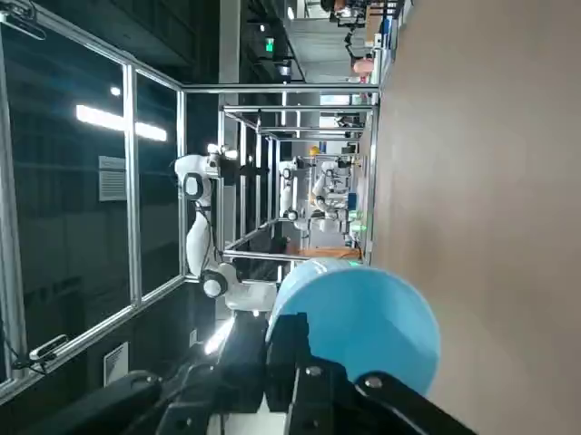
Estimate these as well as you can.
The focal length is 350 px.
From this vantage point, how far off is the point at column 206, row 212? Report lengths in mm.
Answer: The range from the camera to the point at column 206, row 212 is 1356 mm.
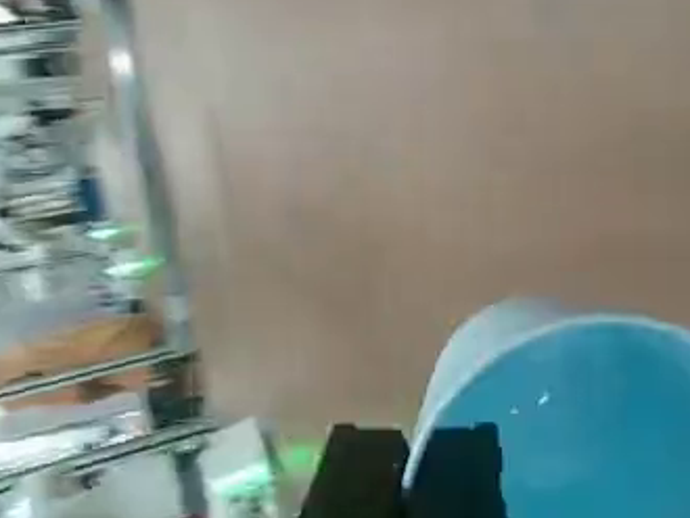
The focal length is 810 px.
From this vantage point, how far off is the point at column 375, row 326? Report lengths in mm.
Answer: The range from the camera to the point at column 375, row 326 is 734 mm.
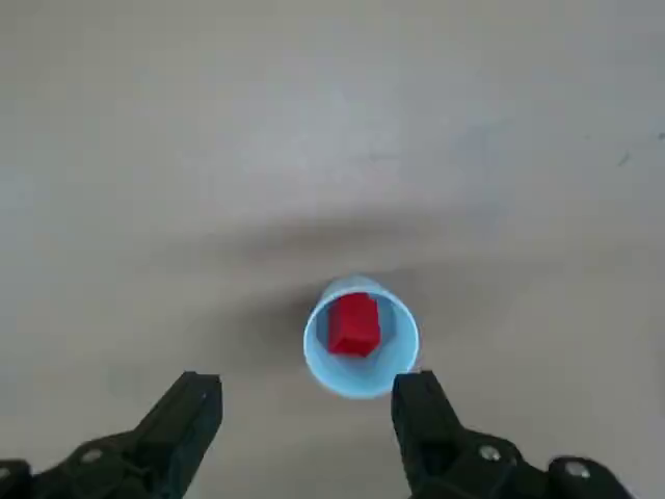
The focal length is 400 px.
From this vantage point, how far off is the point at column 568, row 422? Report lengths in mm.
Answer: The range from the camera to the point at column 568, row 422 is 372 mm.
